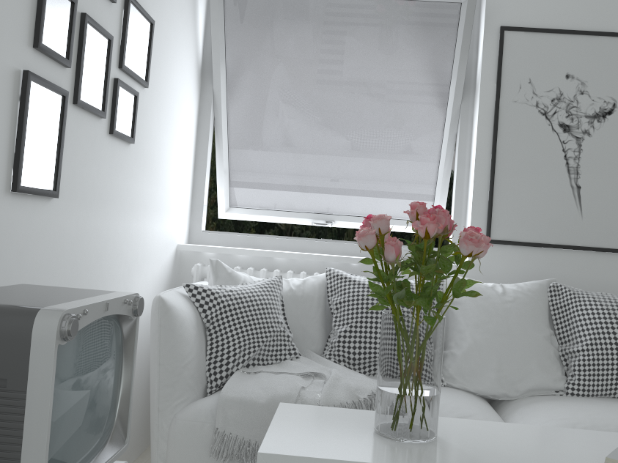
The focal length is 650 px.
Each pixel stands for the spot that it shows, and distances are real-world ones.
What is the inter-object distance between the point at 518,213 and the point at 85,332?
95.5 inches

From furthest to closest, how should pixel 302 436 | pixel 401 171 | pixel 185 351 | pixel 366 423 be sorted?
pixel 401 171 → pixel 185 351 → pixel 366 423 → pixel 302 436

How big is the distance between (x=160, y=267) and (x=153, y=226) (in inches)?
9.2

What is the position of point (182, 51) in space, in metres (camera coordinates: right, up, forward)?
(-0.59, 0.84, 3.02)

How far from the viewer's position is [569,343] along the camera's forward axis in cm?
266

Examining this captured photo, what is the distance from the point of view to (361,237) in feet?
5.13

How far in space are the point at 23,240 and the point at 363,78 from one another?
2.10 meters

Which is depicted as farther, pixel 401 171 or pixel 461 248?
pixel 401 171

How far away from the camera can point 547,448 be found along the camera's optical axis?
1637mm

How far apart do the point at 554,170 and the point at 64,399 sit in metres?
2.65

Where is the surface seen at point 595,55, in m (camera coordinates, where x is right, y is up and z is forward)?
(1.40, 0.86, 3.14)

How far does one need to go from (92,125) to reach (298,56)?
4.92 feet

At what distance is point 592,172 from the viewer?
10.3 ft

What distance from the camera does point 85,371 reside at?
1209 mm

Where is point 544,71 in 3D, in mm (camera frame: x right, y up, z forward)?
(1152, 784, 3155)

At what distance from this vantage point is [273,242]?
338cm

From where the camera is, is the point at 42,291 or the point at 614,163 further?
the point at 614,163

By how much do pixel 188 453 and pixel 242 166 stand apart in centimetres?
185

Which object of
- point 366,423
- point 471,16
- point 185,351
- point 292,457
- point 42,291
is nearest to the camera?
point 42,291

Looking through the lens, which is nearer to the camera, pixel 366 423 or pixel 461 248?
pixel 461 248

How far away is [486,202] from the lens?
10.4 ft

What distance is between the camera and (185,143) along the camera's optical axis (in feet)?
10.5

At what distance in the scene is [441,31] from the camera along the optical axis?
319cm
